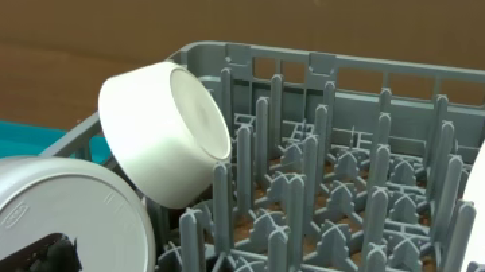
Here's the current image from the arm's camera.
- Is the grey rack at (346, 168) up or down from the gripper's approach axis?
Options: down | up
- down
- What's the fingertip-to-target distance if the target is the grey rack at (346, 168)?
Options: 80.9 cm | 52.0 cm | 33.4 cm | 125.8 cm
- 33.4 cm
